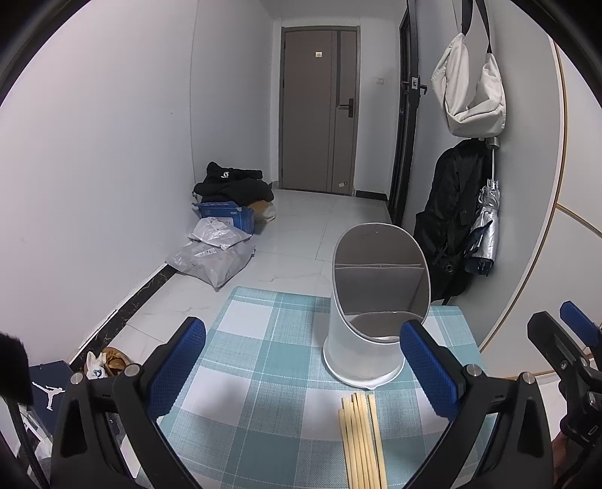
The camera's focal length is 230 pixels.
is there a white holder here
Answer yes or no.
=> Yes
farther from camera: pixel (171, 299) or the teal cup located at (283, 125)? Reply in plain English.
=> I can't see the teal cup here.
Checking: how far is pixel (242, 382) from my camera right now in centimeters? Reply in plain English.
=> Somewhere near 26.0 cm.
